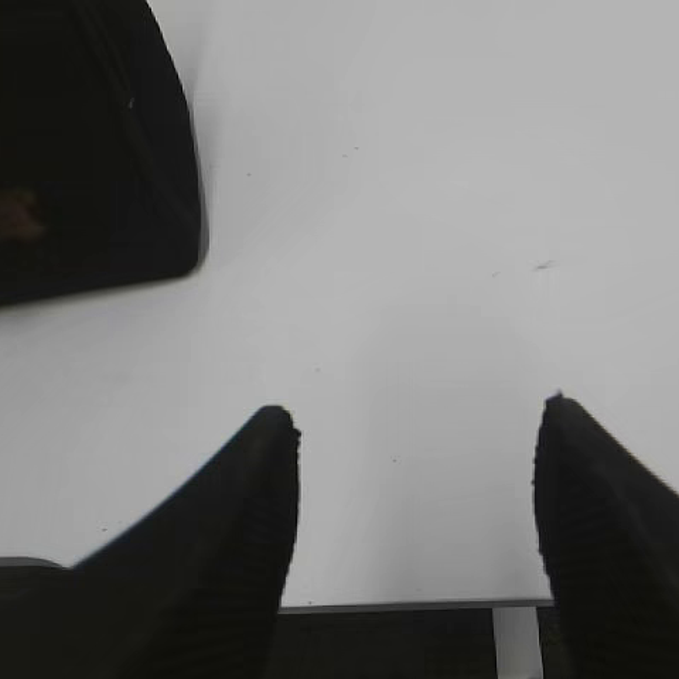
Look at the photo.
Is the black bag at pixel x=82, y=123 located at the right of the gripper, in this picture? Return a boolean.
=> False
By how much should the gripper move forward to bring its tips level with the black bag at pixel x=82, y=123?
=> Roughly 22.9 centimeters.
